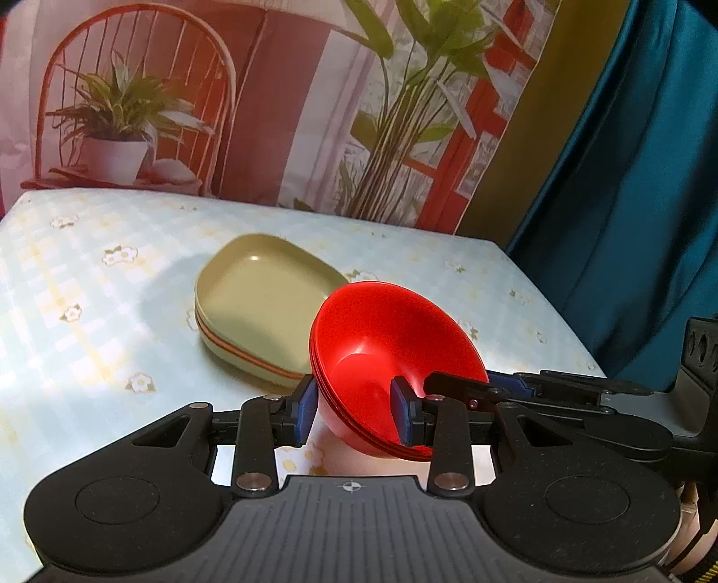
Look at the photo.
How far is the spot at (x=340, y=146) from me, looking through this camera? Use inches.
Close to 21.7 in.
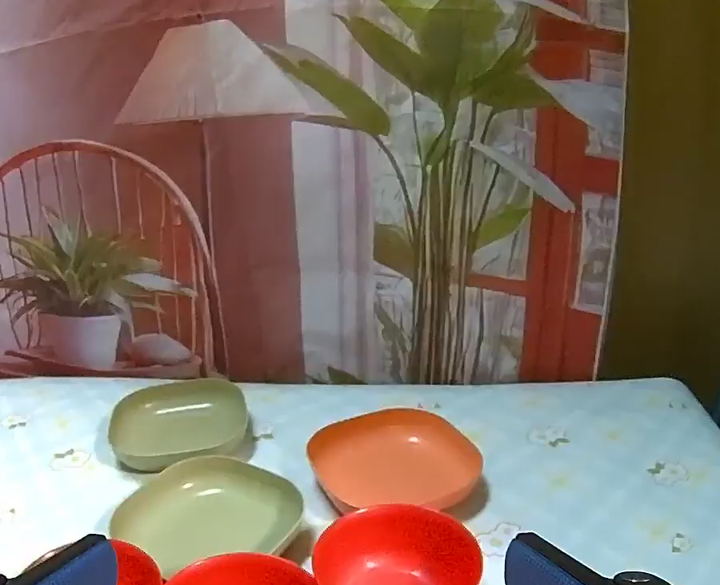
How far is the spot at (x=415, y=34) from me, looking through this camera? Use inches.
Close to 25.0 in.
